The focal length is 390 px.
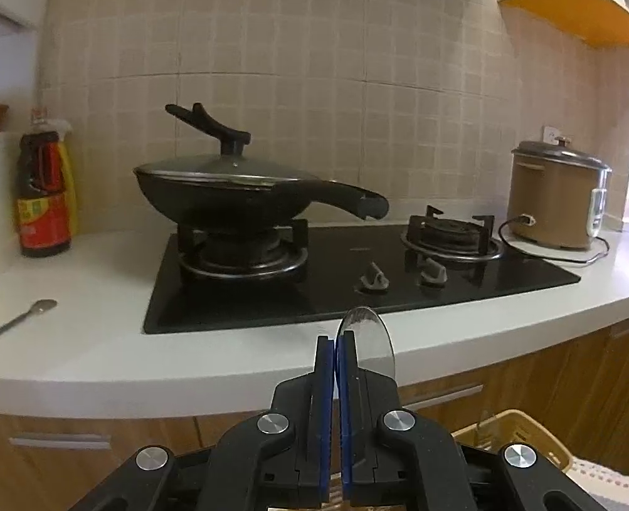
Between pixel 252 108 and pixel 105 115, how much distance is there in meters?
0.346

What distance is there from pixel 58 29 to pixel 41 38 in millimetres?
48

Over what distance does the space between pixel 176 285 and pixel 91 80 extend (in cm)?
56.4

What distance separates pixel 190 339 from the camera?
40.6 cm

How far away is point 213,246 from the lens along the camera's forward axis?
62.2 cm

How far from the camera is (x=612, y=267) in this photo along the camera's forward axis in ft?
2.202

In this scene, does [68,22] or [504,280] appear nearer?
[504,280]

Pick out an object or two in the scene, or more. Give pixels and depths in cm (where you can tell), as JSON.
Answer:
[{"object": "metal spoon", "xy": [369, 337]}, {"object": "sauce bottle", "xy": [43, 193], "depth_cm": 59.5}, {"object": "white counter", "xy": [86, 330], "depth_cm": 39.9}, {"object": "gas hob", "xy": [337, 274], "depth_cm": 59.7}, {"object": "rice cooker", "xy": [556, 193], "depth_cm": 76.7}]

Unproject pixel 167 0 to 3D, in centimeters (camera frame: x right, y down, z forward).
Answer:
(-34.5, -57.6, 69.2)

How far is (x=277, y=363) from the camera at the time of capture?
373mm

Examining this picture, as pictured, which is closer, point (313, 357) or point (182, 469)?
point (182, 469)

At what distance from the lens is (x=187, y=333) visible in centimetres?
41.8

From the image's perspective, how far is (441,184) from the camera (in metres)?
1.024

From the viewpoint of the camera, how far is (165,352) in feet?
1.243

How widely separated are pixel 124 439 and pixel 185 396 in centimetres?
10.7

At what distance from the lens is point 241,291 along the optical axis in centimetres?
53.0

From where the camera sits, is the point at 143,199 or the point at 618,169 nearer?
the point at 143,199

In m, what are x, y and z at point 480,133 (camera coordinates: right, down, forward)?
(0.478, -0.355, 1.006)
